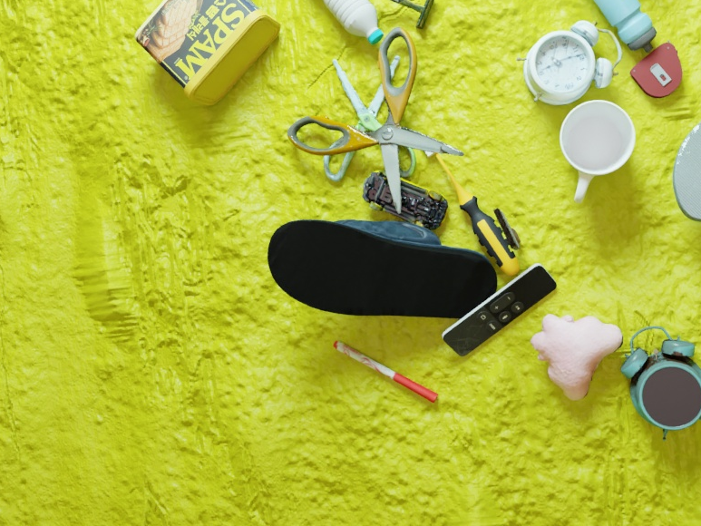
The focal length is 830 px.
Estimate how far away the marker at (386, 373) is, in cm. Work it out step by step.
Edge pixels: (333, 344), (437, 399)
True size across the line of sight ≈ 14.2 cm
Size in the image = sqrt((437 - 333)^2 + (399 - 344)^2) = 118 px
Depth = focal length * true size / size in the image = 830 * 14.2 / 118 = 99.9 cm
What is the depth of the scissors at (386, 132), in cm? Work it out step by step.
Edge pixels: (295, 146), (409, 37)
True size across the line of sight ≈ 18.6 cm
Size in the image = sqrt((409 - 295)^2 + (146 - 37)^2) = 158 px
Depth = focal length * true size / size in the image = 830 * 18.6 / 158 = 97.7 cm
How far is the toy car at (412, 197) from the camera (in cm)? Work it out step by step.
Edge pixels: (363, 184), (445, 216)
True size across the line of sight ≈ 10.4 cm
Size in the image = sqrt((445 - 363)^2 + (216 - 184)^2) = 88 px
Depth = focal length * true size / size in the image = 830 * 10.4 / 88 = 98.1 cm
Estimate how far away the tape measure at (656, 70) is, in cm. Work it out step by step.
Edge pixels: (635, 81), (675, 47)
True size across the line of sight ≈ 6.1 cm
Size in the image = sqrt((675 - 635)^2 + (81 - 47)^2) = 52 px
Depth = focal length * true size / size in the image = 830 * 6.1 / 52 = 97.4 cm
